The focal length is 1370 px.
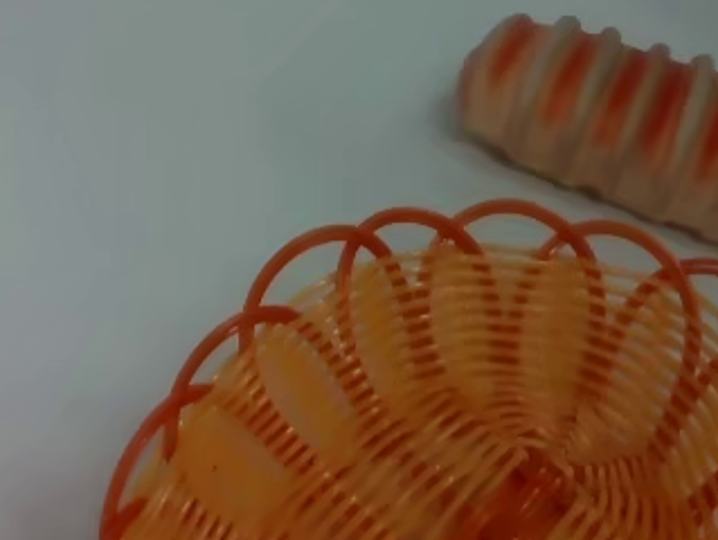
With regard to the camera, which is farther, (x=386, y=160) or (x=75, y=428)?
(x=386, y=160)

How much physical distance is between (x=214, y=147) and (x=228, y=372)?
141 millimetres

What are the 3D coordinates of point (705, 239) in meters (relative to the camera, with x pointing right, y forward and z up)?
(0.103, 0.423, 0.009)

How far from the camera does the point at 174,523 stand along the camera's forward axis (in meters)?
0.273

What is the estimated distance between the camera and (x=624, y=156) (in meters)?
0.411

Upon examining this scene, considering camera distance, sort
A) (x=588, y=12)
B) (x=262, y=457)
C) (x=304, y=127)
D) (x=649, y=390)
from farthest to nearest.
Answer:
(x=588, y=12) → (x=304, y=127) → (x=649, y=390) → (x=262, y=457)

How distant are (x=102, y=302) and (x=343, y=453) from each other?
82 millimetres

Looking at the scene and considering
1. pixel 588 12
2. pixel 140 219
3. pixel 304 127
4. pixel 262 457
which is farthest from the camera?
pixel 588 12

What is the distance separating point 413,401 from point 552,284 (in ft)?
0.151

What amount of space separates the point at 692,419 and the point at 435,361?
60 millimetres

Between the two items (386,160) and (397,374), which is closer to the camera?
(397,374)

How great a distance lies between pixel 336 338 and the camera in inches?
12.37

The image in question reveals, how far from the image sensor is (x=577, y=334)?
1.122ft

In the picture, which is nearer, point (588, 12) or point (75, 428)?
point (75, 428)

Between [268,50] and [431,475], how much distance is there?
19.6 cm

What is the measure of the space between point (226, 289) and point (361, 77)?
12.2 centimetres

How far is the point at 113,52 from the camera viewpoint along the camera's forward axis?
1.458 ft

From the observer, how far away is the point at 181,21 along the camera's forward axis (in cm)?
46.8

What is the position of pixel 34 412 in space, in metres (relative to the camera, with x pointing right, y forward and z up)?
(-0.077, 0.321, -0.034)

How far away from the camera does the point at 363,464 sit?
0.313 metres

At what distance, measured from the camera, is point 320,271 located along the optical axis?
37.8 centimetres

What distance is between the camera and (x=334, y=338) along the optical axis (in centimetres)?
31.3

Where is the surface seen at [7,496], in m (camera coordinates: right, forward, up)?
(-0.078, 0.301, -0.050)
